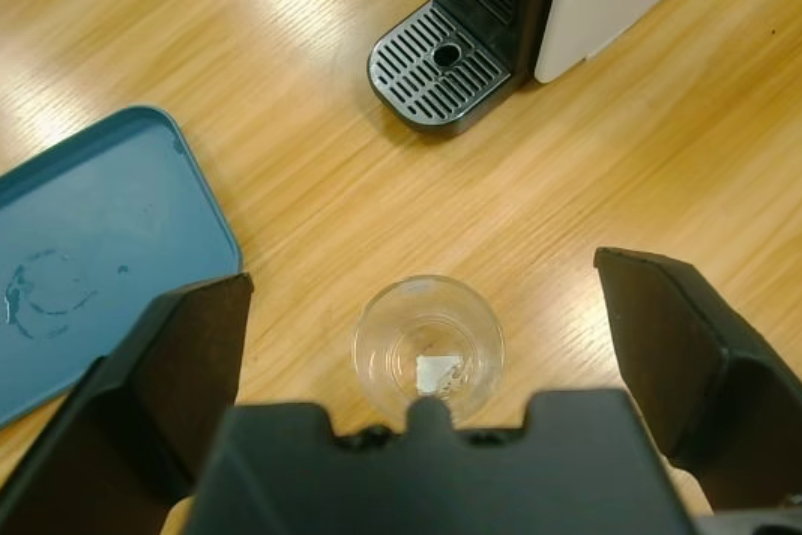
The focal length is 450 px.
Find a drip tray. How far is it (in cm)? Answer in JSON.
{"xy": [431, 69], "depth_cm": 30.1}
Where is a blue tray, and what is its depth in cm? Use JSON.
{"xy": [60, 250], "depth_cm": 31.3}
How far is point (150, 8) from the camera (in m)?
0.36
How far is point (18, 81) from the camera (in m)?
0.35
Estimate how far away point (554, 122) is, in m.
0.32
